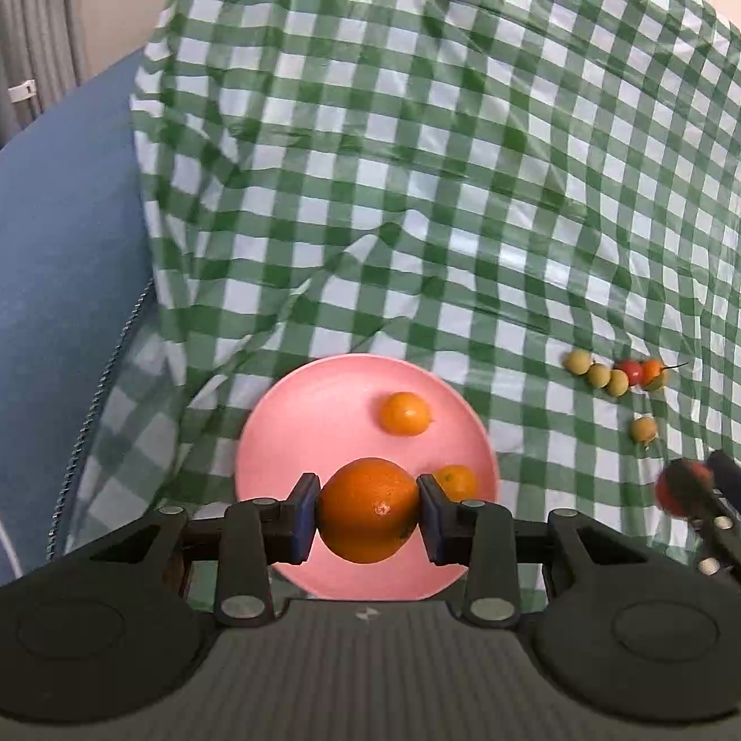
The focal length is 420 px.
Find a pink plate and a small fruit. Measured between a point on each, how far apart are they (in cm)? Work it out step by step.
Pink plate: pixel (313, 423), depth ≈ 32.8 cm
Small fruit: pixel (404, 415), depth ≈ 32.4 cm
Gap across the image ≈ 7.1 cm
Depth gap = 32.8 − 32.4 = 0.4 cm
Distance = √(gap across the image² + depth gap²) = √(7.1² + 0.4²) = 7.1 cm
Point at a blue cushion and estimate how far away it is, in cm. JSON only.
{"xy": [37, 263], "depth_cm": 19.8}
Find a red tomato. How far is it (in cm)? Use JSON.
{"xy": [632, 369], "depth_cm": 41.1}
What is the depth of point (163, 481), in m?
0.258
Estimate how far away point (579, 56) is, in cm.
36.5
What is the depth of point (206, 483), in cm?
29.1
